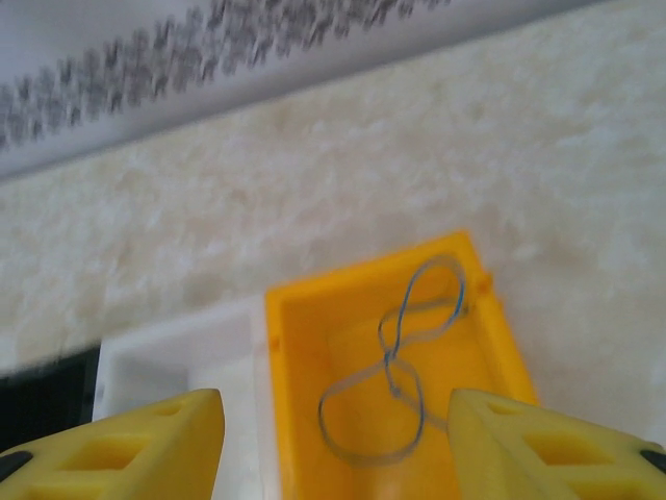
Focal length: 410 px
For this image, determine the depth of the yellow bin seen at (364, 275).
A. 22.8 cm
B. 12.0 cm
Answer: A
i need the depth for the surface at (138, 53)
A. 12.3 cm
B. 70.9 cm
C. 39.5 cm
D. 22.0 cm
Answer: C
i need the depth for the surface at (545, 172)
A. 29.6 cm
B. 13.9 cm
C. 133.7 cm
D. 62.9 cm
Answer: A
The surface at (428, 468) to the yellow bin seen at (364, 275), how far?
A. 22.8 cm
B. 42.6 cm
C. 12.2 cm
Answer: C
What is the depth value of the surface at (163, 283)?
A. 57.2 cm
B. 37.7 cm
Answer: B
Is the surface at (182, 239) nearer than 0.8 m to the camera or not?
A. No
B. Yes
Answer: B
